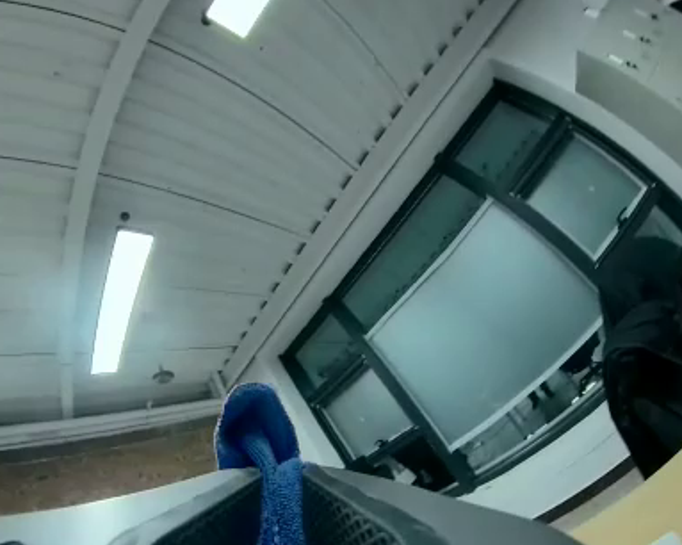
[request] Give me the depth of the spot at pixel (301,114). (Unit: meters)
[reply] Around 1.83 meters
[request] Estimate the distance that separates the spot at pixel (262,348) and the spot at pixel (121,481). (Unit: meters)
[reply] Around 2.13 meters
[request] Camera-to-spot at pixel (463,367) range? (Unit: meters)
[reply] Around 2.15 meters
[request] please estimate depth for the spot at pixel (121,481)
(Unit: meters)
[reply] Around 1.56 meters
